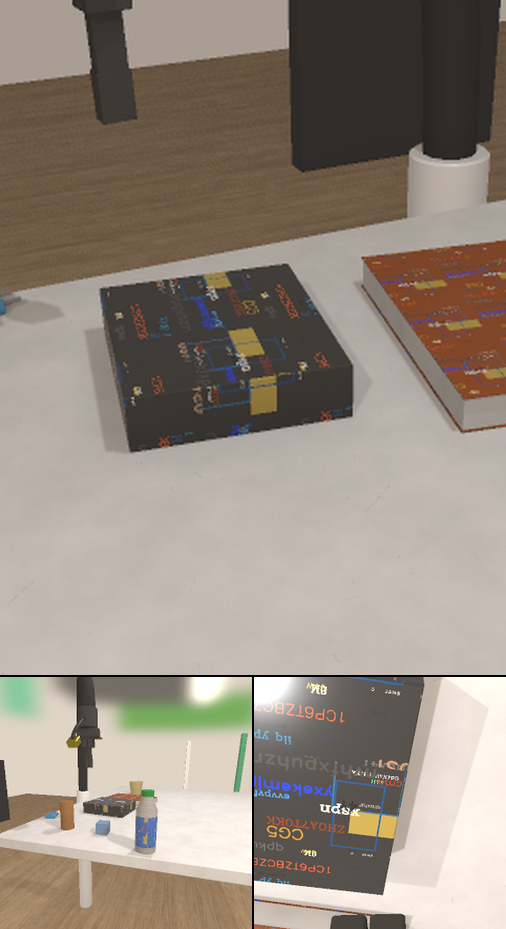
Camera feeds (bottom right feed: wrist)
Depth comparison between the spot at pixel (396,703) and the spot at pixel (448,723): which is farther?
Answer: the spot at pixel (448,723)
What's the range from the camera to the spot at pixel (468,867)?
Answer: about 346 millimetres
Can you estimate how far the box at (260,754) is from the spot at pixel (448,723)?
Answer: about 118 millimetres
I'm trying to figure out if the box at (260,754) or the spot at pixel (356,879) is closer to the camera. Which?
Answer: the box at (260,754)
100 millimetres — is the spot at pixel (399,778) closer than that to the camera?
Answer: nope
